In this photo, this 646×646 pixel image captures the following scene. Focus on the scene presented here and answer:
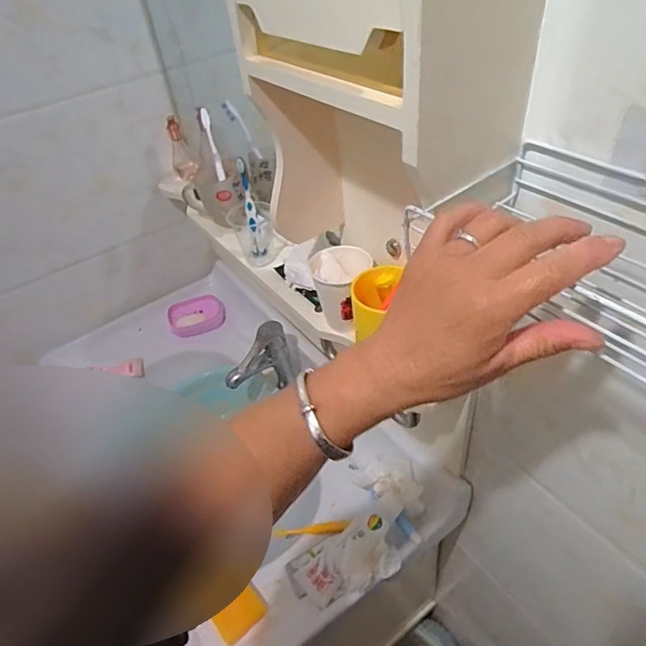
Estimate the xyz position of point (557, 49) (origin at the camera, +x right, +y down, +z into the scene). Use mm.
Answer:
(155, -181, 324)

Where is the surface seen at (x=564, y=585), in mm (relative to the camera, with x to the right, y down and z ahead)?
(308, 336, 626)

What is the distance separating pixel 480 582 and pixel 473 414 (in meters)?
0.541

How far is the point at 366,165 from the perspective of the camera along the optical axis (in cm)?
58.9

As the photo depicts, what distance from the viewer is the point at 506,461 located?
600mm

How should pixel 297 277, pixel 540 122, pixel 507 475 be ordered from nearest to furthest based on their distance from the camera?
pixel 540 122
pixel 507 475
pixel 297 277

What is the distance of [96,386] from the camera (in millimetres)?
1022

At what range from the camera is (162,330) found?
107.8 cm

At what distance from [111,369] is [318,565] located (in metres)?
0.606

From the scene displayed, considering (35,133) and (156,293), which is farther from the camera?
(156,293)

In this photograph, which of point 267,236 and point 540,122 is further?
point 267,236

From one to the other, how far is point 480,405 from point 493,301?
0.359 metres

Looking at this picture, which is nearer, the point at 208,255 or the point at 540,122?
the point at 540,122

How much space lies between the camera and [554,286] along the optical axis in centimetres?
24.6

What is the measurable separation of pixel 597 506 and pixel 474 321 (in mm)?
369

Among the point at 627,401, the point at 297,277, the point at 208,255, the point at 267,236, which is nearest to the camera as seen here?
the point at 627,401

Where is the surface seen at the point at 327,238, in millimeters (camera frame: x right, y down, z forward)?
(6, -118, 683)

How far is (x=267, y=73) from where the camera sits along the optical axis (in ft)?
1.476

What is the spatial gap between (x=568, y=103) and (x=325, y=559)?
59.3cm

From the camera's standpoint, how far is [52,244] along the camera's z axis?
113.8cm

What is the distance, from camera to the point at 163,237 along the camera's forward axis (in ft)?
3.565

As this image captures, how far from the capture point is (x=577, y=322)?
262mm

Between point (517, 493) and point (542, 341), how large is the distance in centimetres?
42.0
